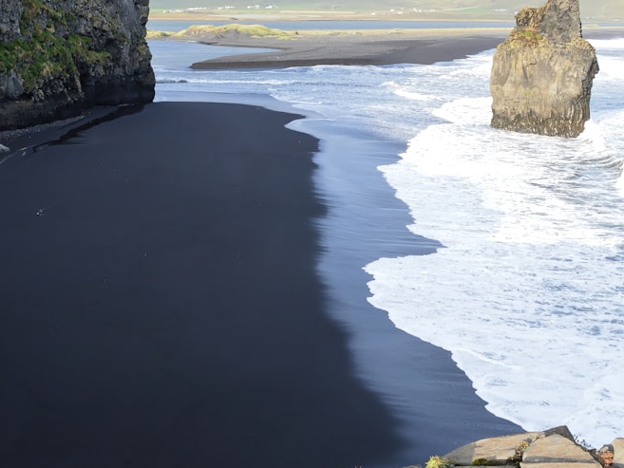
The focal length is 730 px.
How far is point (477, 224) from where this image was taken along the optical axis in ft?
60.7

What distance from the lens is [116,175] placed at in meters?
22.7

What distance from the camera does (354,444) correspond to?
9.54 m

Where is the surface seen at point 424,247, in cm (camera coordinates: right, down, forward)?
(259, 30, 1680)

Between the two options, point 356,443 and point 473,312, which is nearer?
point 356,443

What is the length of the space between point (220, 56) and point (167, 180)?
59008mm

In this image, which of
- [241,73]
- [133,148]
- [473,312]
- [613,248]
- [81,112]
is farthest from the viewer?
[241,73]

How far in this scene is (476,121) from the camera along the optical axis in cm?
3552

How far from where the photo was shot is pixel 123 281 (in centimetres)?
1419

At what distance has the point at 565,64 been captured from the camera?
3128cm

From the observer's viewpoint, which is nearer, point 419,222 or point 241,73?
point 419,222

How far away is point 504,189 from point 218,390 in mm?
14049

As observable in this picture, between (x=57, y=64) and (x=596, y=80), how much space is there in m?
38.2

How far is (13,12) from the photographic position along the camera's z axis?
32.2m

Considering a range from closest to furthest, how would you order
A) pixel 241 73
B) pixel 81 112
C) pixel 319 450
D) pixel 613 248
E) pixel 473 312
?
pixel 319 450 < pixel 473 312 < pixel 613 248 < pixel 81 112 < pixel 241 73

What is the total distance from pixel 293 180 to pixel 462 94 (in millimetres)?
26683

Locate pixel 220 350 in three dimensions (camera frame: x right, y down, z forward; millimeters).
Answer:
(-1466, 1874, 11714)

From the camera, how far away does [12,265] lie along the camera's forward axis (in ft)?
48.5

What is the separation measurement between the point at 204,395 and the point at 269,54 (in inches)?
2805

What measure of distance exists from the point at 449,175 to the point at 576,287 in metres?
10.2

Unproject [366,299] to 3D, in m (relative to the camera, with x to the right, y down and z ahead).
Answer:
(1.05, 1.26, 14.09)

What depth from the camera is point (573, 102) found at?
3129 centimetres
